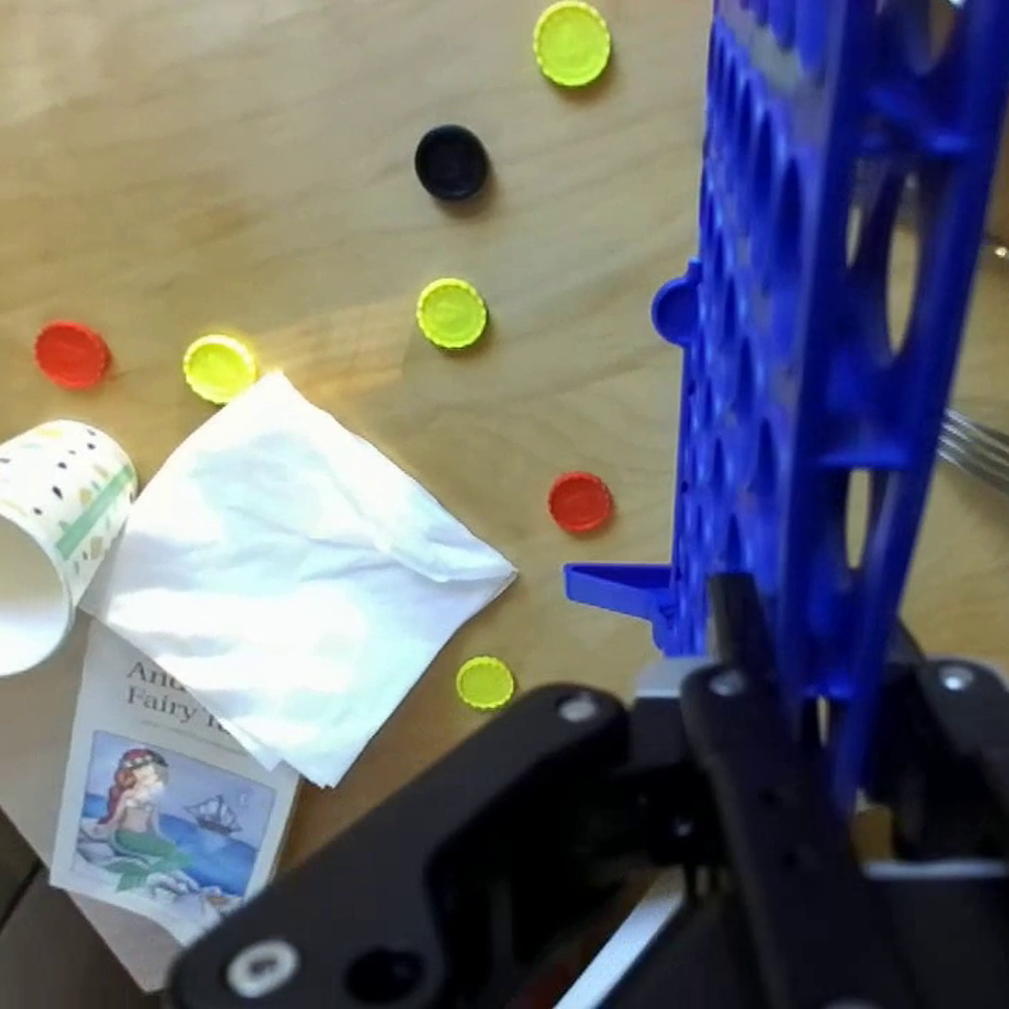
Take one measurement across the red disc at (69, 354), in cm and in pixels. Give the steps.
Actual size ≈ 3.4 cm
Edge pixels: (35, 354), (108, 354)
Apparent size = 108 - 35 = 73 px
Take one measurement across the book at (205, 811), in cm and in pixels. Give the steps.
Actual size ≈ 12.7 cm
Edge pixels: (70, 751), (279, 845)
Apparent size = √((279 - 70)² + (845 - 751)²) = 229 px
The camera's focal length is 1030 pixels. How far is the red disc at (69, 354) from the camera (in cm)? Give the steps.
Depth = focal length × actual size / apparent size = 1030 × 3.4 / 73 = 48.0 cm
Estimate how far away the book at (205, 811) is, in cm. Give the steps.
Depth = focal length × actual size / apparent size = 1030 × 12.7 / 229 = 57.1 cm
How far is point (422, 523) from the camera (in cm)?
51.8
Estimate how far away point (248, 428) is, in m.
0.489
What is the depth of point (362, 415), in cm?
50.3
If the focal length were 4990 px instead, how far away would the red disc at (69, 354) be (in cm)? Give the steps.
Depth = focal length × actual size / apparent size = 4990 × 3.4 / 73 = 232.4 cm
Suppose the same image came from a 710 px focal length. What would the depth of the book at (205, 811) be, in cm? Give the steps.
Depth = focal length × actual size / apparent size = 710 × 12.7 / 229 = 39.4 cm
